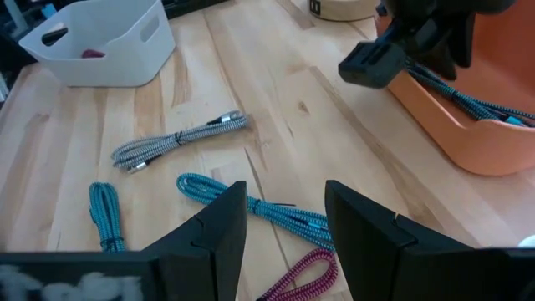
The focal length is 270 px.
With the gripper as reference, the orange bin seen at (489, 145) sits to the right.
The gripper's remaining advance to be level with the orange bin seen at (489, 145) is 9.4 centimeters.
